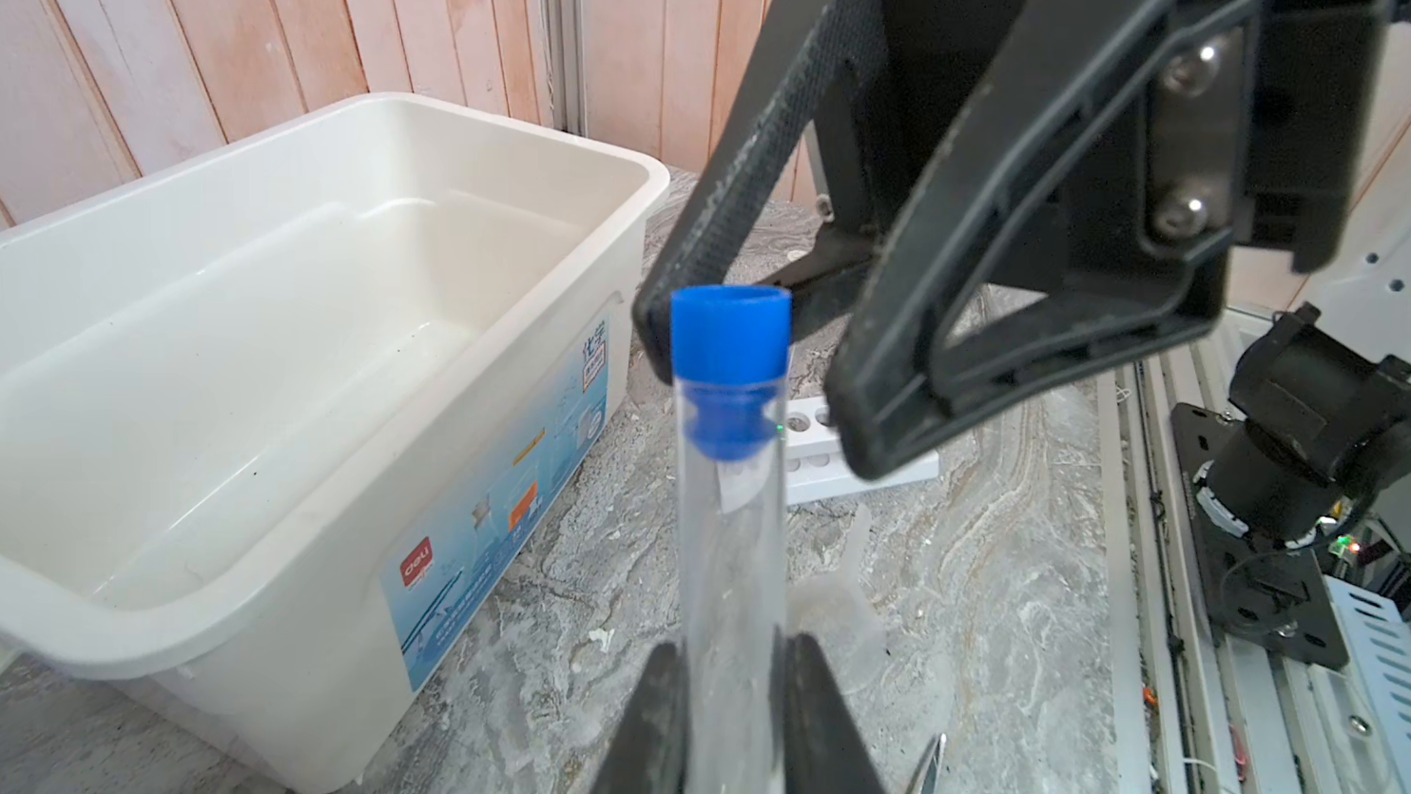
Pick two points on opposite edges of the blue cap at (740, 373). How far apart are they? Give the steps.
Actual size ≈ 1.4 cm
Edges: (674, 373), (786, 373)
Size in the image = 786 − 674 = 112 px
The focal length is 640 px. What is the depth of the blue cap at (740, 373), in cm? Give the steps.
Distance from the camera = focal length × actual size ÷ size in the image = 640 × 1.4 ÷ 112 = 8.0 cm
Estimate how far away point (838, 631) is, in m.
0.36
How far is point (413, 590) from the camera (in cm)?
26.8
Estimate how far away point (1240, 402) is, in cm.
38.9
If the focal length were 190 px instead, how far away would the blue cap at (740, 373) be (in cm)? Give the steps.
Distance from the camera = focal length × actual size ÷ size in the image = 190 × 1.4 ÷ 112 = 2.4 cm
